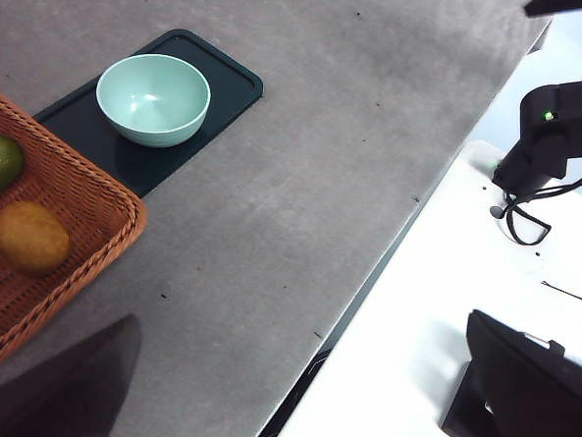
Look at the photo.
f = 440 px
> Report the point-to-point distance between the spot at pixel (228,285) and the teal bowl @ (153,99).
About 10.2 inches.
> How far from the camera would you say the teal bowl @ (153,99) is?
About 22.0 inches.
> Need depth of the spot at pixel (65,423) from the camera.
About 3.6 inches.
